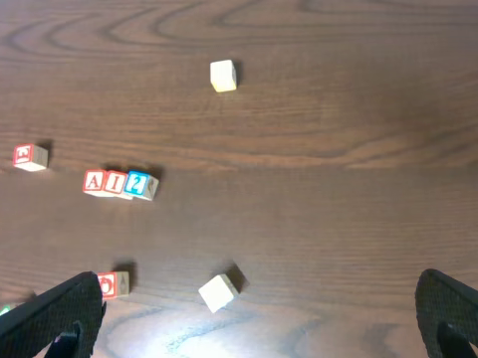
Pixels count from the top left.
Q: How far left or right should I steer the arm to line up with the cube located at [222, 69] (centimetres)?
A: 4.6 centimetres to the left
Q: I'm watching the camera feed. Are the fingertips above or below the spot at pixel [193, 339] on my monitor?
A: Above
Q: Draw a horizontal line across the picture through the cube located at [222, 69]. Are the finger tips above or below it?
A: Below
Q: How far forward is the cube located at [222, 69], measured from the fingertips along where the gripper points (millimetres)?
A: About 395 millimetres
